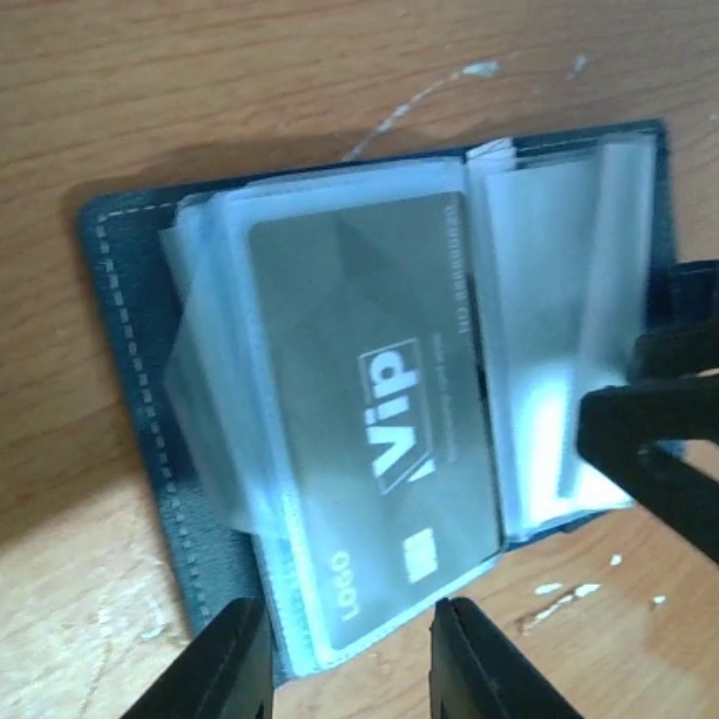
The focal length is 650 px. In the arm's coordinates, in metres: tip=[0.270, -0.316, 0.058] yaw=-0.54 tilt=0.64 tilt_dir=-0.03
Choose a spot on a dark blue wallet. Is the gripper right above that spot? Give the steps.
Dark blue wallet: at (215, 563)
Spot straight below the gripper: (253, 565)
Offset right in the picture ~ -0.003 m
Offset up in the picture ~ -0.002 m
Picture right, in the arm's axes = (cos(yaw), sin(yaw)) = (cos(-0.54), sin(-0.54)) = (0.858, -0.514)
Picture up, in the arm's axes = (-sin(yaw), cos(yaw)) = (0.514, 0.858)
Move = offset right * picture right + offset up * picture up = -0.003 * (0.858, -0.514) + (-0.002) * (0.514, 0.858) = (-0.004, 0.000) m
Goal = tip + move = (0.270, -0.316) + (-0.004, 0.000) = (0.266, -0.316) m
Length of the move = sqrt((-0.004)**2 + 0.000**2) = 0.004 m
Lined up (within 0.02 m)? 0.004 < 0.02, so yes
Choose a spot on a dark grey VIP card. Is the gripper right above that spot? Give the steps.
Dark grey VIP card: at (362, 286)
Spot straight below the gripper: (253, 565)
Offset right in the picture ~ 0.023 m
Offset up in the picture ~ 0.052 m
Picture right, in the arm's axes = (cos(yaw), sin(yaw)) = (cos(-0.54), sin(-0.54)) = (0.858, -0.514)
Picture up, in the arm's axes = (-sin(yaw), cos(yaw)) = (0.514, 0.858)
Move = offset right * picture right + offset up * picture up = 0.023 * (0.858, -0.514) + 0.052 * (0.514, 0.858) = (0.046, 0.033) m
Goal = tip + move = (0.270, -0.316) + (0.046, 0.033) = (0.316, -0.283) m
Length of the move = sqrt(0.046**2 + 0.033**2) = 0.057 m
Lined up (within 0.02 m)? 0.057 >= 0.02, so no
